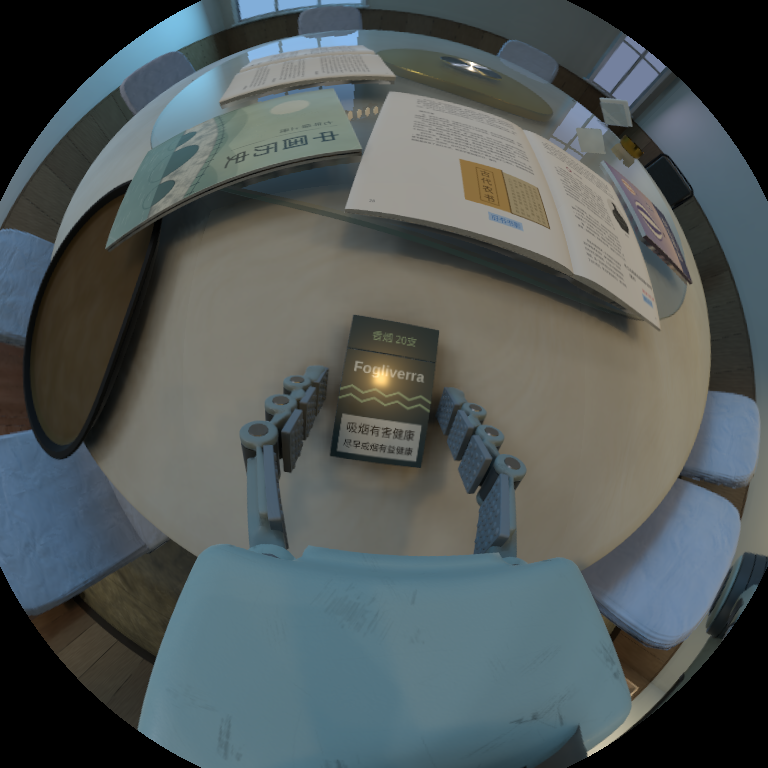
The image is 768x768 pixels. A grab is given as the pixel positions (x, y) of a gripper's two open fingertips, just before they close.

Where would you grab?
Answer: [[325, 383], [439, 401]]

